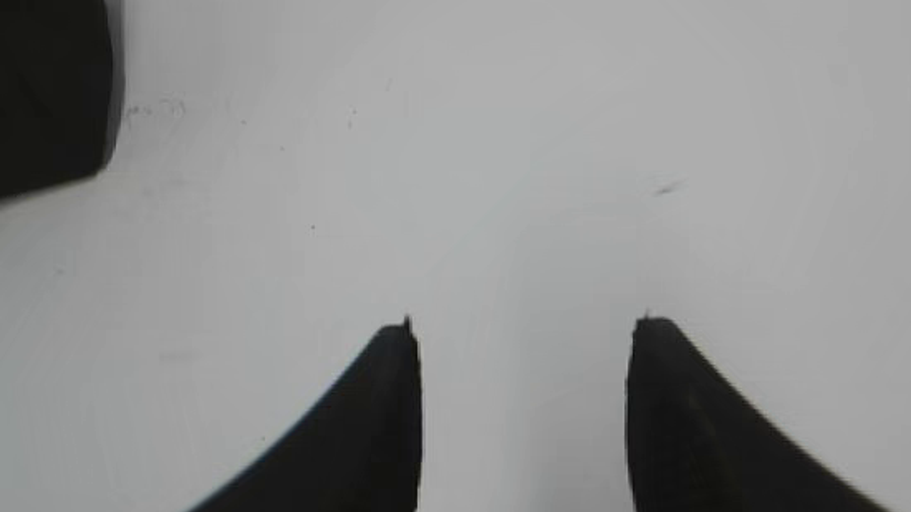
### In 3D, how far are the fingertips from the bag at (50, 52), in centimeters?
Close to 37 cm.

